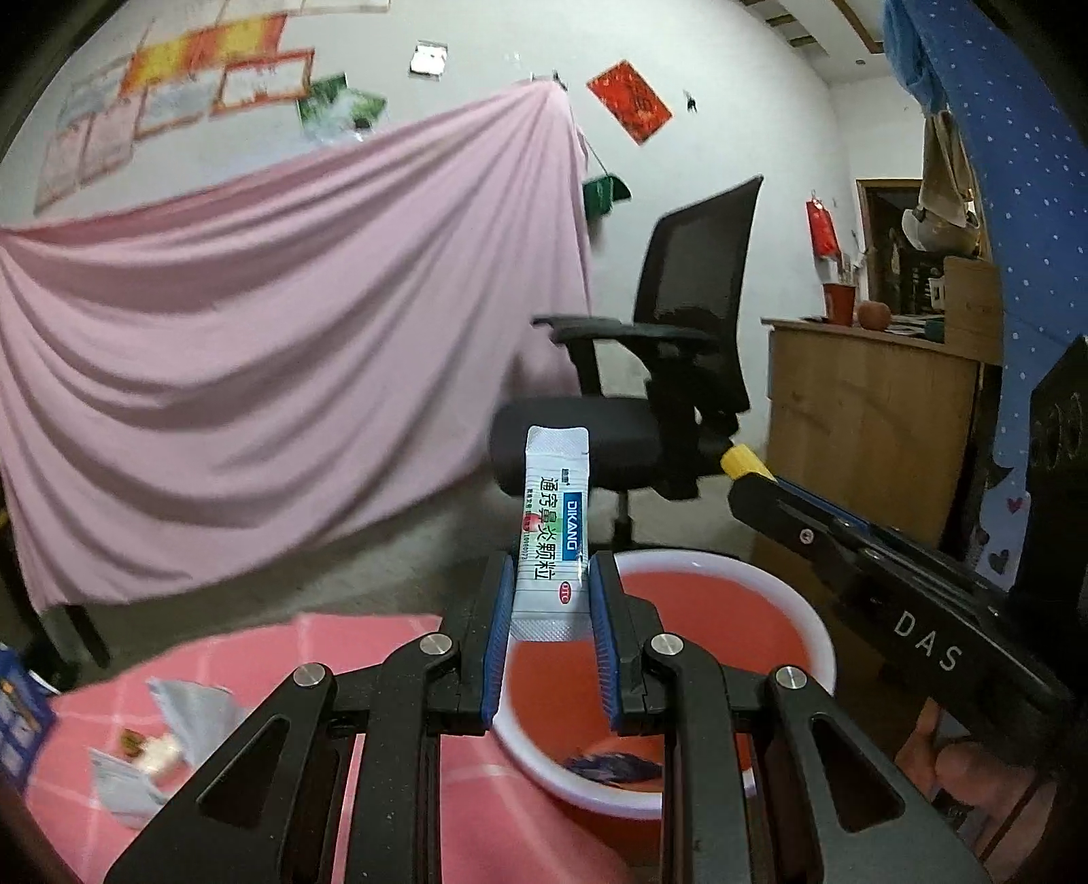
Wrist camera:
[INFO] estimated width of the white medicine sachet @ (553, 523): 2.0 centimetres.
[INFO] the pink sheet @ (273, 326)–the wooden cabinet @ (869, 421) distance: 118.8 centimetres.
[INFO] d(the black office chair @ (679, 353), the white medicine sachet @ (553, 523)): 47.0 centimetres.
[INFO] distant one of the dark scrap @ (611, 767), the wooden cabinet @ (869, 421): The wooden cabinet.
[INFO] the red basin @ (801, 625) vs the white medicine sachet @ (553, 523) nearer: The white medicine sachet.
